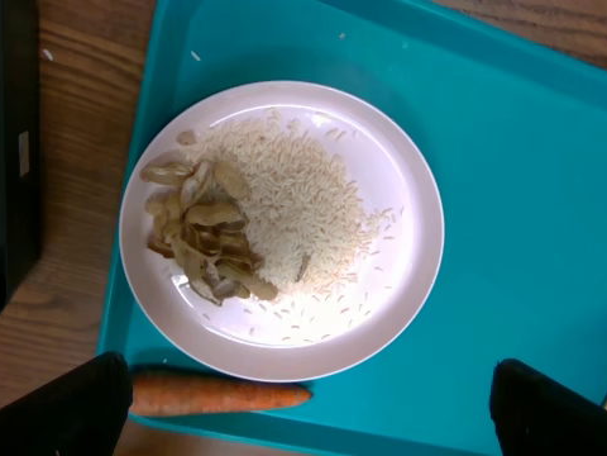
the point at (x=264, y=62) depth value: 222 millimeters
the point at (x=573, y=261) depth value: 275 millimeters
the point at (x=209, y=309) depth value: 268 millimeters
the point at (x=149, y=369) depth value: 286 millimeters
